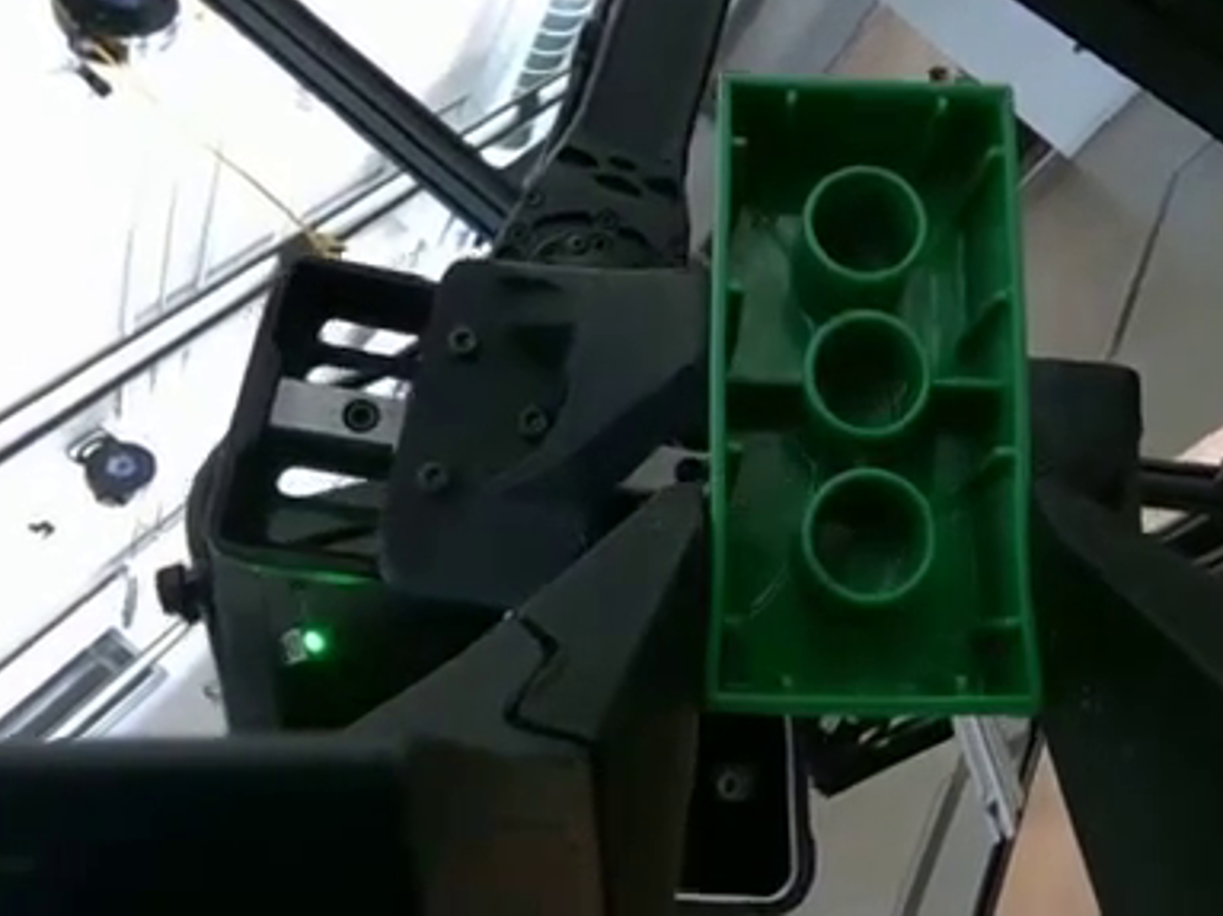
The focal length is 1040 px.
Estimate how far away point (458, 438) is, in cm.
15.1
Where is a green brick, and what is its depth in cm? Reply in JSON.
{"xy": [866, 384], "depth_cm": 11.3}
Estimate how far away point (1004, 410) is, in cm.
10.4
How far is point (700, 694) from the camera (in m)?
0.09
